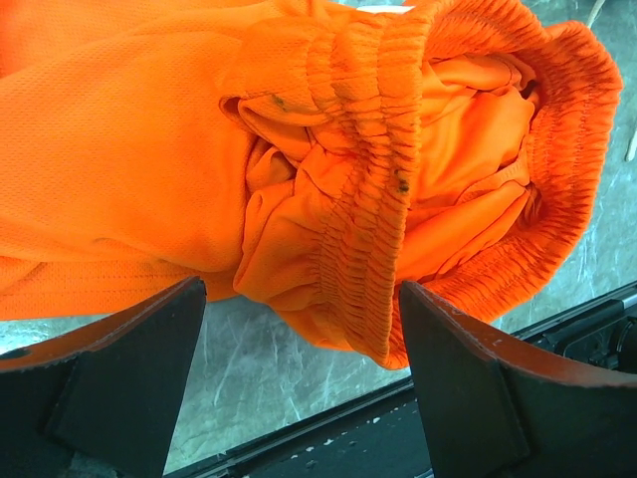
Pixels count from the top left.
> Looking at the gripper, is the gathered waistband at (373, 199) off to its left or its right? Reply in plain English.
Hmm, right.
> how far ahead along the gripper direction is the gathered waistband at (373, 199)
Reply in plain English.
3.2 cm.
